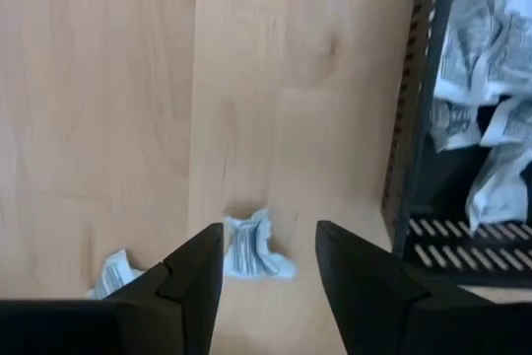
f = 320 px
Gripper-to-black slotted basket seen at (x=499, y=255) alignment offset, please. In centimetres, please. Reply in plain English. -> Jog 11.9cm right and 3.4cm down.
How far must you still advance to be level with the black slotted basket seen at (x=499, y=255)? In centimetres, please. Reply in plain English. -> It's 3.6cm.
